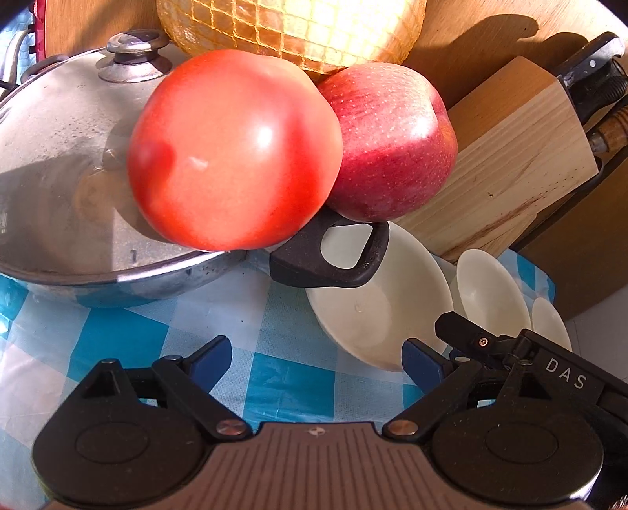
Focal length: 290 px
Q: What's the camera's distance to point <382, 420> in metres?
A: I'd estimate 0.181 m.
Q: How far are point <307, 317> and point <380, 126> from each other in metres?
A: Around 0.137 m.
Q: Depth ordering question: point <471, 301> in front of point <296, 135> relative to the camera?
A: No.
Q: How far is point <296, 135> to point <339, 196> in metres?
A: Estimated: 0.060 m.
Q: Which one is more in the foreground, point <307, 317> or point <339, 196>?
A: Point <339, 196>, it seems.
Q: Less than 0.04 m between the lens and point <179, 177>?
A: No.
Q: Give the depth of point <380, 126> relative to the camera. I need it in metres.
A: It's about 0.103 m away.
